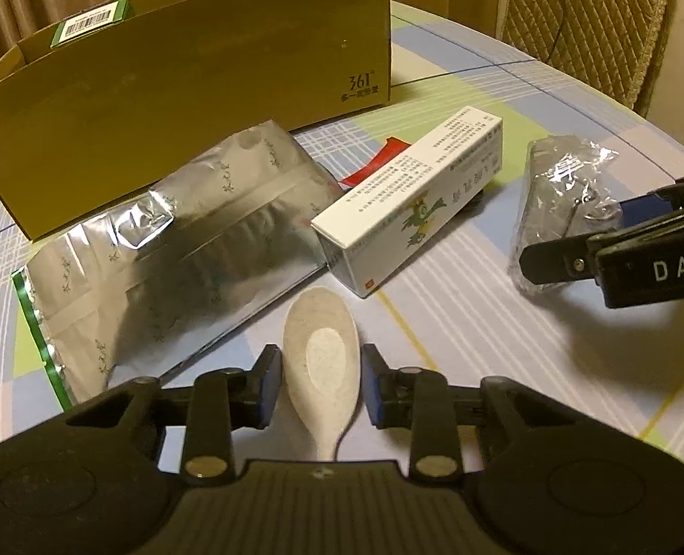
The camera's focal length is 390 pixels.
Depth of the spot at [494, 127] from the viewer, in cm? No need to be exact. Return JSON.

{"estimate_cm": 19}

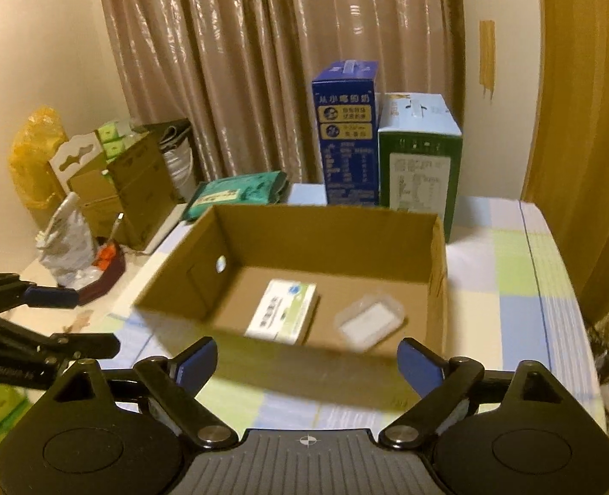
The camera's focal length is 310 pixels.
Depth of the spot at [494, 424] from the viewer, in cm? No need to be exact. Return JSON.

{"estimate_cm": 5}

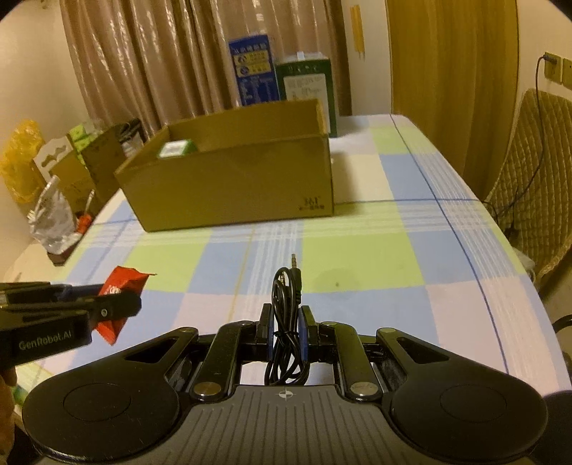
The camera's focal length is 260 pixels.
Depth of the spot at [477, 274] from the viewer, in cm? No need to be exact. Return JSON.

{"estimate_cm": 27}

